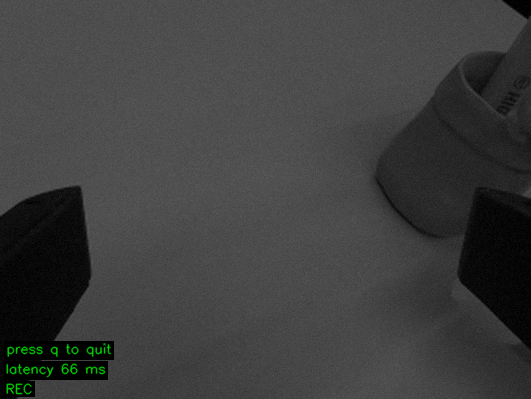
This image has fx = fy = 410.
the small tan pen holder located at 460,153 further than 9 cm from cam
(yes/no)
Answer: yes
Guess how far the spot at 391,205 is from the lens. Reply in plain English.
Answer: From the viewpoint of this photo, the spot at 391,205 is 24.6 cm away.
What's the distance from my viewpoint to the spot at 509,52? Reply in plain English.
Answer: In camera coordinates, the spot at 509,52 has a depth of 21.9 cm.
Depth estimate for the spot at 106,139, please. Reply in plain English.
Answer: The scene depth at the spot at 106,139 is 21.5 cm.
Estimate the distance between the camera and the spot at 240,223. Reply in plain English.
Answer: The distance from the camera to the spot at 240,223 is 20.7 cm.
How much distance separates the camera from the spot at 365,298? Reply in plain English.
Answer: The spot at 365,298 appears at a camera distance of 20.1 cm.
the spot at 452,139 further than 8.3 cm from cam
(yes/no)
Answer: yes
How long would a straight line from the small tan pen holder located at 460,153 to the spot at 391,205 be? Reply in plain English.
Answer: A straight line from the small tan pen holder located at 460,153 to the spot at 391,205 would be 5.4 cm long.
